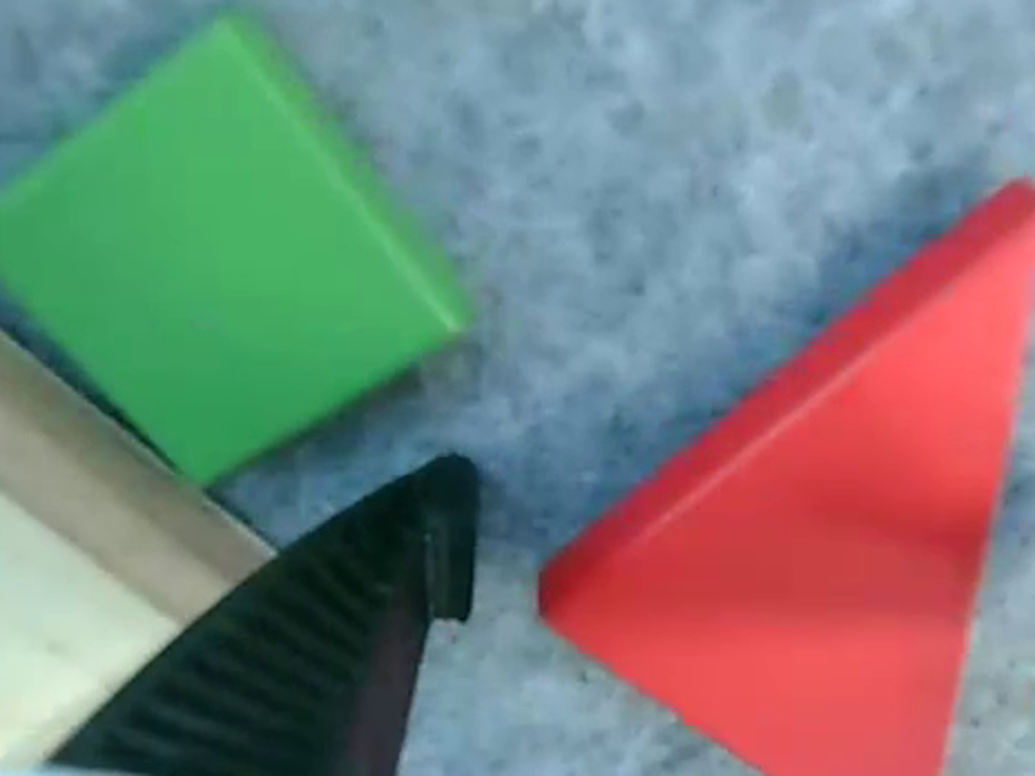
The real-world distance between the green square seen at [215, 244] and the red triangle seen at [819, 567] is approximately 7.0 cm.
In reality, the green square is 3.5 cm wide.
